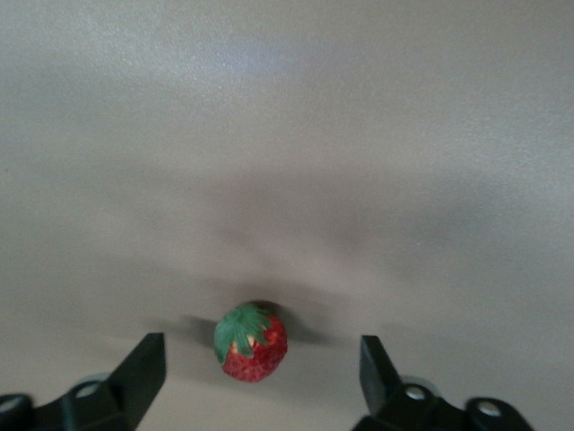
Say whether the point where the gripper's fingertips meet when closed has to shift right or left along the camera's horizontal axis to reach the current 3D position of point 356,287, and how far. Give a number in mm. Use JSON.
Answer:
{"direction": "right", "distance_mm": 42}

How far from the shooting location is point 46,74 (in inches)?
5.57

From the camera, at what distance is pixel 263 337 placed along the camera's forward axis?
147 mm

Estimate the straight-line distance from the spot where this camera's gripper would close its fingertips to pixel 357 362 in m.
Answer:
0.05

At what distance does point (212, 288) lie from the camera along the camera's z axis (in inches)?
6.43

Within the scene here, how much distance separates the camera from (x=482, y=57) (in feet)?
0.45

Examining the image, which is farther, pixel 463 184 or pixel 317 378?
pixel 317 378

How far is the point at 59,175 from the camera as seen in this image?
15.2 centimetres

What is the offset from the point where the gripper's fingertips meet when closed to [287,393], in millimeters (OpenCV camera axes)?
(10, 31, 13)

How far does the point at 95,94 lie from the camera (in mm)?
143

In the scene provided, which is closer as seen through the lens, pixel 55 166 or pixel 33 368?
pixel 55 166

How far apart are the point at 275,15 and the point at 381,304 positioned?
0.13 metres

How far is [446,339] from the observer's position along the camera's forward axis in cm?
16.7

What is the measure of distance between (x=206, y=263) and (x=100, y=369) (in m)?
0.08

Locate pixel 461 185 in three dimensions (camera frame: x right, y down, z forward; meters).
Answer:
(0.074, -0.014, 0.148)

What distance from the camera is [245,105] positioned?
0.14 metres

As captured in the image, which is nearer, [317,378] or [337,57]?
[337,57]

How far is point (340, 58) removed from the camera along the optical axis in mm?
137

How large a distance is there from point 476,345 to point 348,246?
82 millimetres

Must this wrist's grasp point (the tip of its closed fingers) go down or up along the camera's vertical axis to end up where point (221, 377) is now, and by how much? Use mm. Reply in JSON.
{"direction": "down", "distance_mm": 22}

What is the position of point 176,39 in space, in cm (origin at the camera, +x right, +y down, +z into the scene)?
(-4.5, -7.0, 13.7)

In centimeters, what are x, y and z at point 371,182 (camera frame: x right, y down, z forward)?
(3.5, -1.5, 14.9)

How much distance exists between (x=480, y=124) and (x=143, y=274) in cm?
16.2

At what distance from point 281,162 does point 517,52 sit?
0.10 metres

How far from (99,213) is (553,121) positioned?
198mm
